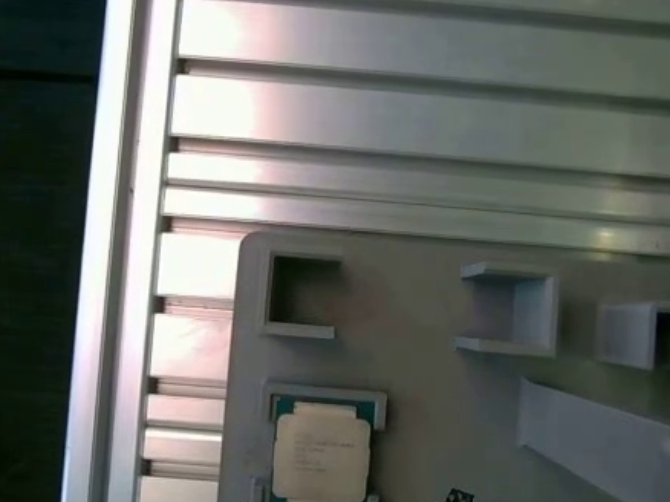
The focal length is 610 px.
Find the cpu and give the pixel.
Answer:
(318, 456)

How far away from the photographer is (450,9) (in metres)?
0.315

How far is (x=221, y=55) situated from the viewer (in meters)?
0.307

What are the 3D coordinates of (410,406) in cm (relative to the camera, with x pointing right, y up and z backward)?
(3.6, -7.5, -29.0)

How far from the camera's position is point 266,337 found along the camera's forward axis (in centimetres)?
28.9

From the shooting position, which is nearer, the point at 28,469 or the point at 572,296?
the point at 572,296

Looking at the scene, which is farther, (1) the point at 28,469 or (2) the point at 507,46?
(1) the point at 28,469

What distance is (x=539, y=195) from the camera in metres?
0.309

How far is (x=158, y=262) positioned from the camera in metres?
0.299

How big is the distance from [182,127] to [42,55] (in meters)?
1.030

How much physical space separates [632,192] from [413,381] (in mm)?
146

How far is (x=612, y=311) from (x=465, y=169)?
9.7 cm

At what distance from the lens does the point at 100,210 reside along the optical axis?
296 mm

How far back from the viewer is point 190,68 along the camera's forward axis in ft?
1.016

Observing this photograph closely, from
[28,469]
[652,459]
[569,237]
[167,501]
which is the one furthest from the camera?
[28,469]

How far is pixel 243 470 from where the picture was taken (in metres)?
0.282

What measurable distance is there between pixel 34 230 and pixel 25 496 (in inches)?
19.50

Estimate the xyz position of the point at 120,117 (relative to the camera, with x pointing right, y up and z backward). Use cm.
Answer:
(-10.7, 6.6, -30.0)
